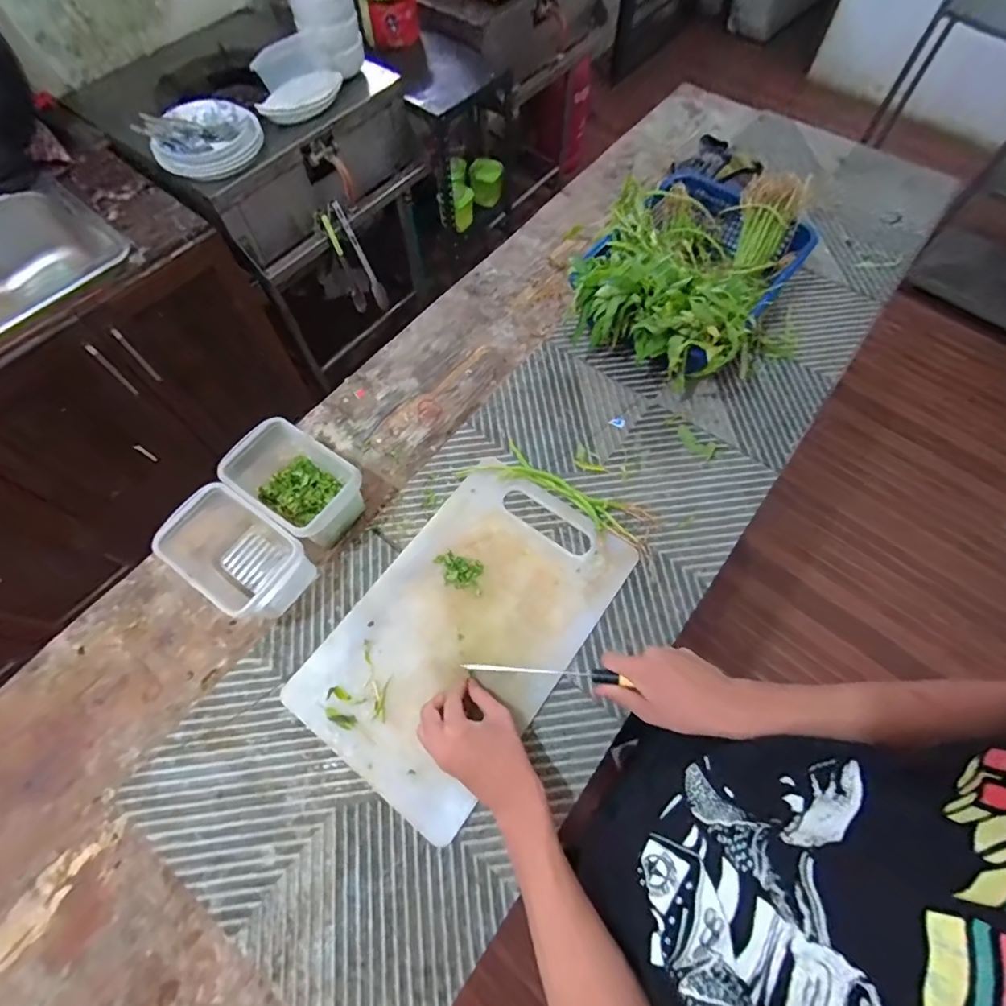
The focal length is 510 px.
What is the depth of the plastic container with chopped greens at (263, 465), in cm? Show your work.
Edge pixels: (236, 444), (353, 524)
Actual size ≈ 18.1 cm
Apparent size = √((353 − 236)² + (524 − 444)²) = 142 px
Depth = focal length × actual size / apparent size = 510 × 18.1 / 142 = 65.0 cm
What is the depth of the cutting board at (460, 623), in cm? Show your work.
Edge pixels: (581, 504), (354, 771)
Actual size ≈ 42.5 cm
Apparent size = √((581 − 354)² + (771 − 504)²) = 350 px
Depth = focal length × actual size / apparent size = 510 × 42.5 / 350 = 61.9 cm
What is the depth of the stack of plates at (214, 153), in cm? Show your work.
Edge pixels: (150, 141), (264, 141)
Actual size ≈ 24.6 cm
Apparent size = 264 − 150 = 114 px
Depth = focal length × actual size / apparent size = 510 × 24.6 / 114 = 110.1 cm
